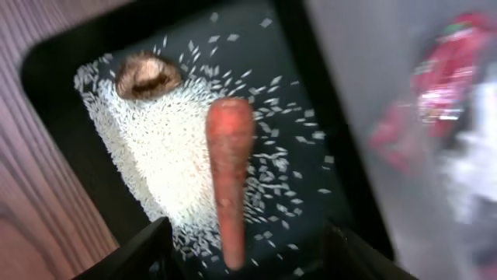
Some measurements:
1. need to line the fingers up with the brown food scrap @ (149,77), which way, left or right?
left
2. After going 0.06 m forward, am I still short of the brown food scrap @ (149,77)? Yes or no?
yes
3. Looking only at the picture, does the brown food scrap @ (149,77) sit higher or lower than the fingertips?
higher
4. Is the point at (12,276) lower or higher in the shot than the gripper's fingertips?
lower
